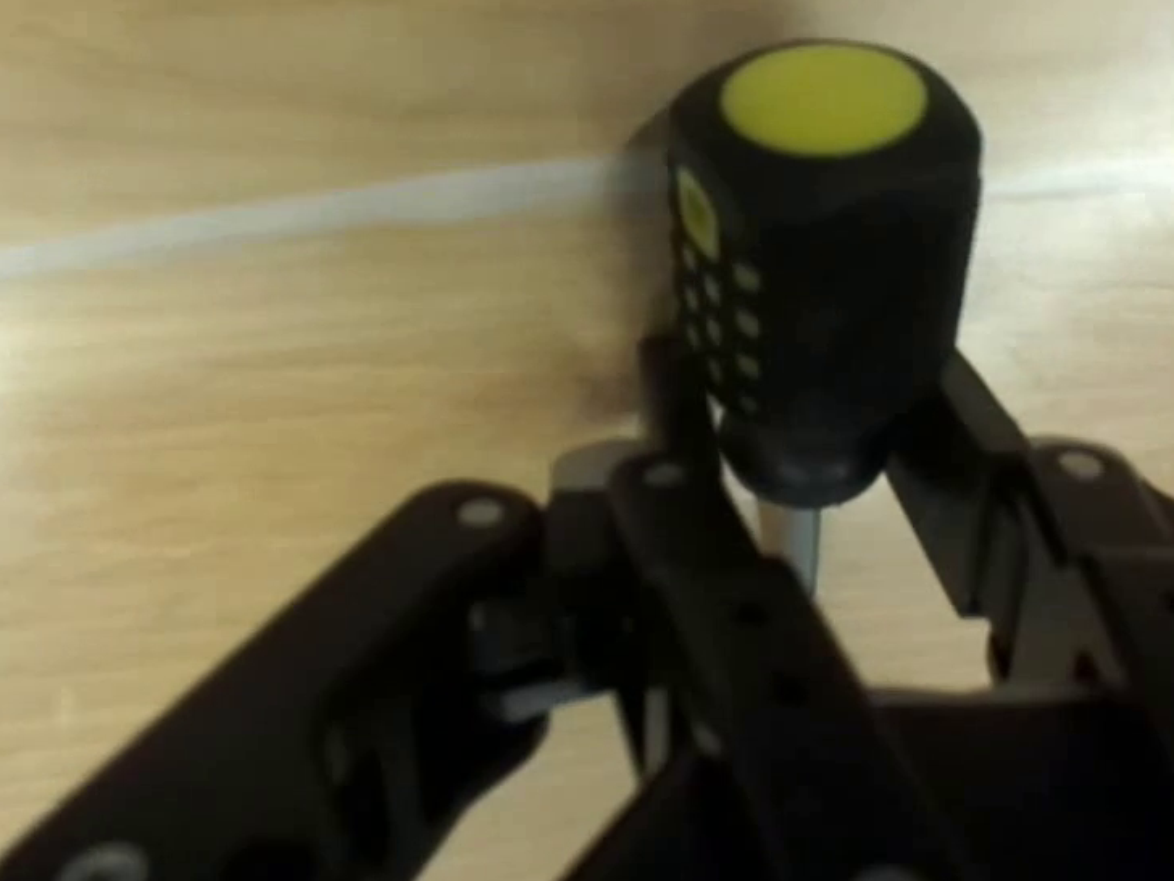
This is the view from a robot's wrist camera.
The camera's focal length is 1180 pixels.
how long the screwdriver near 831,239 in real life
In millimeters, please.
approximately 59 millimeters
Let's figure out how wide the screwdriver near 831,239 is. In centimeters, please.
approximately 3.4 centimeters
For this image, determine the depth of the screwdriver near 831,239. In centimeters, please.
approximately 12.4 centimeters
